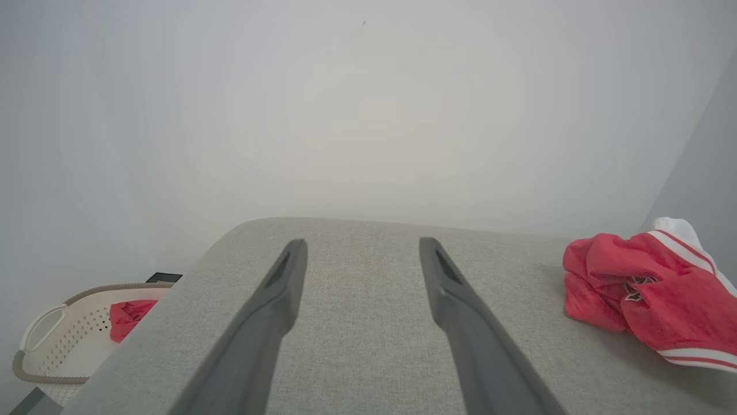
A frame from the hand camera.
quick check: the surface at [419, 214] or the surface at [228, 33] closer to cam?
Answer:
surface at [228, 33]
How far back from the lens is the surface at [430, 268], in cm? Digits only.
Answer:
9.0
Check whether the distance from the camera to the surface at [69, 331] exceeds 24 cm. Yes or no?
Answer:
yes
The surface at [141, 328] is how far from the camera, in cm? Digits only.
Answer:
30.4
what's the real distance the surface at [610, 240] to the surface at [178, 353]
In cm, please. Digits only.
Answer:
47.7
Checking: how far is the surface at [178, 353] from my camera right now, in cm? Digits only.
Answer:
27.2
